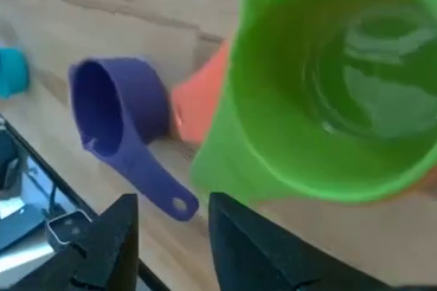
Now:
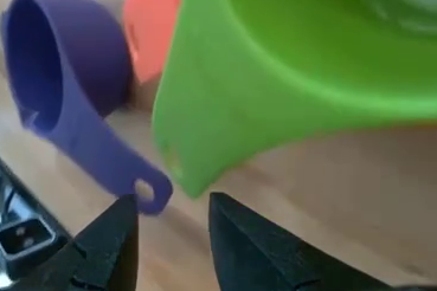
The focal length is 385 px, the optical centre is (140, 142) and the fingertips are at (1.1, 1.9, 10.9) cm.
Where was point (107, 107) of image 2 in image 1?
[151, 140]
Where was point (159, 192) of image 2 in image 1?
[189, 207]
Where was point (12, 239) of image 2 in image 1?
[61, 228]
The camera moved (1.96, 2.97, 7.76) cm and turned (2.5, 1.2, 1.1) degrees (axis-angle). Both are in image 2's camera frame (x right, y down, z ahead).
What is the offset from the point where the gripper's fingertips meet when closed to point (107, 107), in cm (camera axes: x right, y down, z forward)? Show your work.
In image 1: (151, 140)
Lens distortion: small
Without the rotation = (151, 140) rotated by (-2.5, -1.2, -1.1) degrees = (143, 157)
Disparity in y = 157 - 107 = 50 px
Pixels from centre = 157 - 142 = 15 px
Depth = (focal length * move down - pixels from centre * move ahead) / disparity = (385 * 2.97 - 15 * 7.76) / 50 = (1143.45 - 116.4) / 50 = 1027.05 / 50 = 20.5 cm
Right of the camera = (x - centre x) * depth / focal length = (107 - 140) * 20.5 / 385 = -1.8 cm
Down from the camera = (y - centre y) * depth / focal length = (107 - 142) * 20.5 / 385 = -1.9 cm
From the fingertips = (right, down, depth) - fingertips = (-1.8, -1.9, 20.5) - (1.1, 1.9, 10.9) = (-2.9, -3.8, 9.6) cm
Is that point where the fingertips would close? no
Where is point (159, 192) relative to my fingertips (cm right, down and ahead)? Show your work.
In image 1: (189, 207)
Lens distortion: small
Without the rotation = (189, 207) rotated by (-2.5, -1.2, -1.1) degrees = (183, 223)
Disparity in y = 223 - 192 = 31 px
Pixels from centre = 223 - 142 = 81 px
Depth = (focal length * move down - pixels from centre * move ahead) / disparity = (385 * 2.97 - 81 * 7.76) / 31 = (1143.45 - 628.56) / 31 = 514.89 / 31 = 16.6 cm
Right of the camera = (x - centre x) * depth / focal length = (159 - 140) * 16.6 / 385 = 0.8 cm
Down from the camera = (y - centre y) * depth / focal length = (192 - 142) * 16.6 / 385 = 2.2 cm
From the fingertips = (right, down, depth) - fingertips = (0.8, 2.2, 16.6) - (1.1, 1.9, 10.9) = (-0.3, 0.3, 5.7) cm
Is that point where the fingertips would close? no
